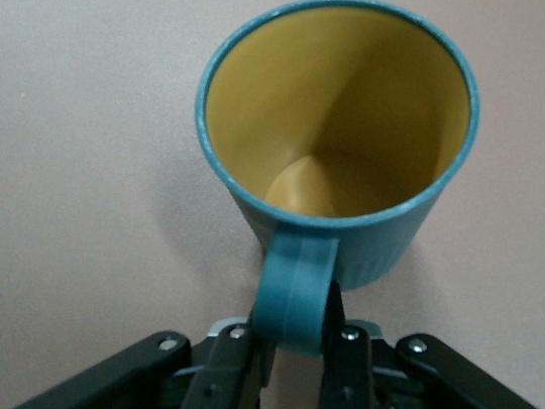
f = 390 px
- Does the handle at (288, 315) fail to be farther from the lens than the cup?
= yes
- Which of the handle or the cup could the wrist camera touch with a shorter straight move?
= the handle
